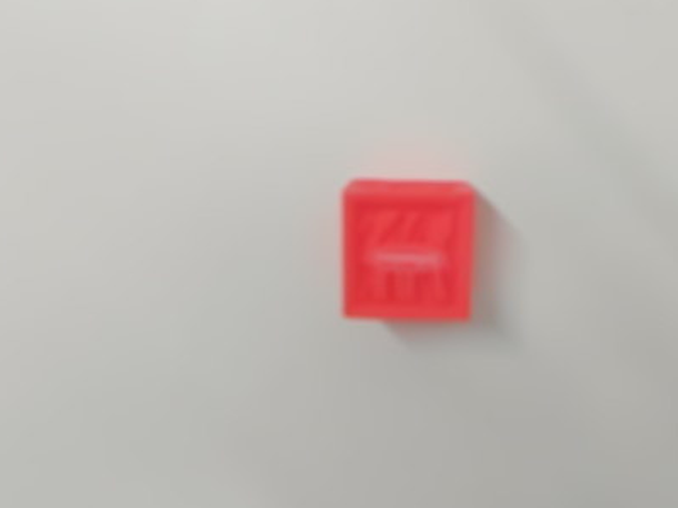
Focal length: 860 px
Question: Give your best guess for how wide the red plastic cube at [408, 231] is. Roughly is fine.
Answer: 2 inches.

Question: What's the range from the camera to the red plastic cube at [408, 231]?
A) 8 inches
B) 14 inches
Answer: B) 14 inches

